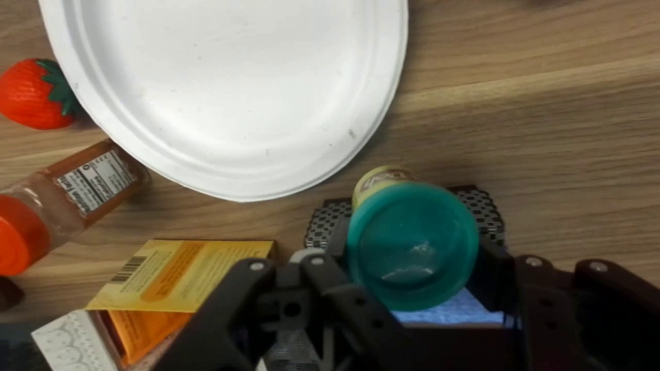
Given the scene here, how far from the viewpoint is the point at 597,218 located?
257 mm

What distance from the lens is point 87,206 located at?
0.23m

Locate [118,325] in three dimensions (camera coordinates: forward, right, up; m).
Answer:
(0.268, -0.151, -0.097)

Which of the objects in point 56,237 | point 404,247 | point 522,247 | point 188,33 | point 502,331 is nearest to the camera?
point 502,331

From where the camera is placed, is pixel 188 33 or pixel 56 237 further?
pixel 188 33

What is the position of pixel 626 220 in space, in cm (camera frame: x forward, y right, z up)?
(25.4, 19.8, -2.2)

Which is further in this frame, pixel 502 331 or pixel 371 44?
pixel 371 44

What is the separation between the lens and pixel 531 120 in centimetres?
23.5

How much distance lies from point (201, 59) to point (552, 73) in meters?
0.22

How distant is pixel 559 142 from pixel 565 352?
19.8 cm

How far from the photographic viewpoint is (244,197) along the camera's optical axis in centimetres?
26.5

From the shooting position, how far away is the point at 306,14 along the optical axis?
22.6 centimetres

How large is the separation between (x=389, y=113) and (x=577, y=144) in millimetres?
119

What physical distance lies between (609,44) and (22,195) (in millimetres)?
334

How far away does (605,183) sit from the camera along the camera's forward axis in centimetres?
24.6

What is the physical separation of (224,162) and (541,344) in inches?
8.88

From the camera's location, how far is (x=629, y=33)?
208mm

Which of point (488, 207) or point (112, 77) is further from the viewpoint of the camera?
point (112, 77)

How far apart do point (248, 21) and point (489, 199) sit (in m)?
0.18

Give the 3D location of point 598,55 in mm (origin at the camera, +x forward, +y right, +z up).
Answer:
(215, 151, 75)

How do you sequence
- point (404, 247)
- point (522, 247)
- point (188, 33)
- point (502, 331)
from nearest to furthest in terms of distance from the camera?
point (502, 331) < point (404, 247) < point (188, 33) < point (522, 247)

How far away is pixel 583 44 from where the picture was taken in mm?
213

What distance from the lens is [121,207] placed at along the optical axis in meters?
0.31
